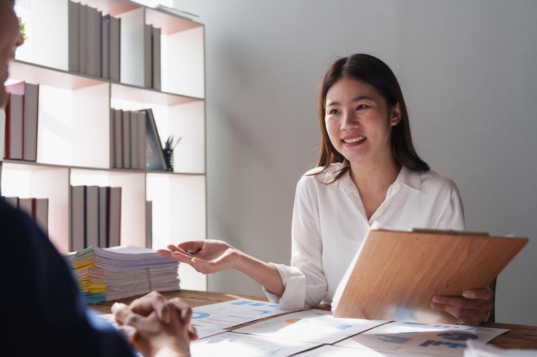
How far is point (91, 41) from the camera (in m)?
2.756
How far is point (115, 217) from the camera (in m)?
2.822
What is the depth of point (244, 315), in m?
1.288
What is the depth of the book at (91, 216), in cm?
271.1
